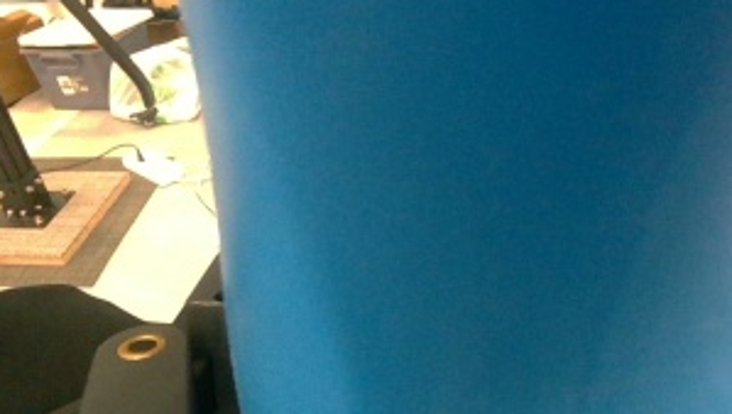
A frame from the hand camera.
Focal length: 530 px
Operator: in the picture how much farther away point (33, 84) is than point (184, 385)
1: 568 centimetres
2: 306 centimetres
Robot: 2: 306 centimetres
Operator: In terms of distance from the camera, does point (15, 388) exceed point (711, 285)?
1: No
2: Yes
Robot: 2: Yes
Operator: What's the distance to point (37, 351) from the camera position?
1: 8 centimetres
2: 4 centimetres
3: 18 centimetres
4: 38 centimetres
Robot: 4: 38 centimetres
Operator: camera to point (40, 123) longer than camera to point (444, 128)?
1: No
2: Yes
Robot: 2: Yes
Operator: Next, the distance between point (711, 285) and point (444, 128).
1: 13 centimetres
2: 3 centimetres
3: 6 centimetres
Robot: 2: 3 centimetres
